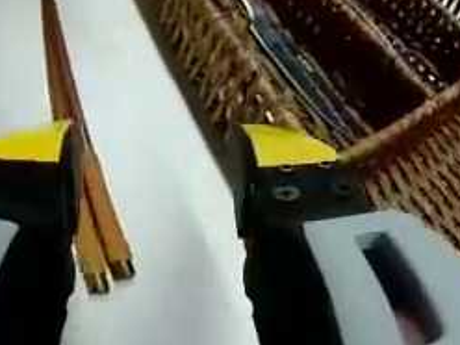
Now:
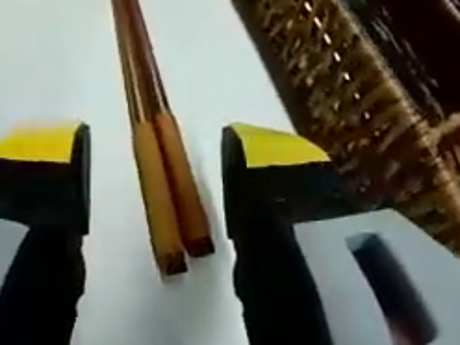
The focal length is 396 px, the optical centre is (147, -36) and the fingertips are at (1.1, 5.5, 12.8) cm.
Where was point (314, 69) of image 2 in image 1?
[230, 103]
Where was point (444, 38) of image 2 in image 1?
[367, 63]
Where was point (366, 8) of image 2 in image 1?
[292, 43]
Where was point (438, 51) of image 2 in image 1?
[363, 76]
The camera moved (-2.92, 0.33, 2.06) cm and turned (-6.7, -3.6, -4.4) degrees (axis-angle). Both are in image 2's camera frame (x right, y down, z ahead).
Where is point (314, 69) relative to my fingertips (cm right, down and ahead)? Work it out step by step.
Match in image 1: (230, 103)
Lens distortion: too large to triangulate
Depth ≈ 15.4 cm
Right of the camera ≈ 7.1 cm
Down from the camera ≈ 4.5 cm
Offset = (right, down, depth) - fingertips = (7.1, 4.5, 15.4) - (1.1, 5.5, 12.8) = (6.0, -1.0, 2.6) cm
Is that point where the fingertips would close? no
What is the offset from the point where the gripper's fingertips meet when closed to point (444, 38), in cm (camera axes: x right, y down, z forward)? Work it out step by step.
Match in image 1: (367, 63)
Lens distortion: too large to triangulate
Depth ≈ 16.2 cm
Right of the camera ≈ 15.6 cm
Down from the camera ≈ 3.9 cm
Offset = (right, down, depth) - fingertips = (15.6, 3.9, 16.2) - (1.1, 5.5, 12.8) = (14.5, -1.6, 3.4) cm
Is that point where the fingertips would close? no
